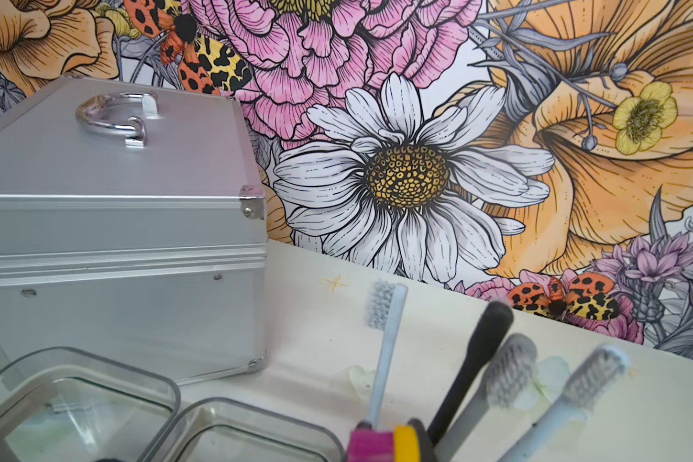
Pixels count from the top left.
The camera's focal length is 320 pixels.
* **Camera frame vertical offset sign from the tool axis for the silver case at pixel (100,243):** Up.
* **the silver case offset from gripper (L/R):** 16.2 centimetres left.
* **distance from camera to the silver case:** 18.0 centimetres.
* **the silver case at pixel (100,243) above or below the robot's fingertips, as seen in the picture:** Above.
